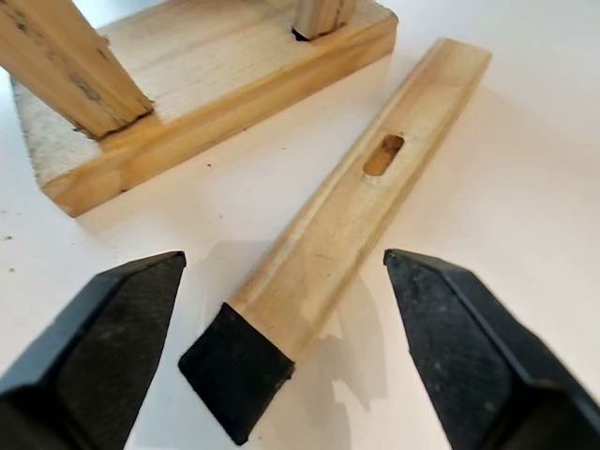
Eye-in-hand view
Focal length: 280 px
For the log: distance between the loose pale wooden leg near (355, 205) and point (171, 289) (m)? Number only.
0.082
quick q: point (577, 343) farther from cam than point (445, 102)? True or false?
false
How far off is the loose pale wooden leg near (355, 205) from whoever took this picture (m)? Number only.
0.128
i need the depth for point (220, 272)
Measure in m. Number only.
0.131
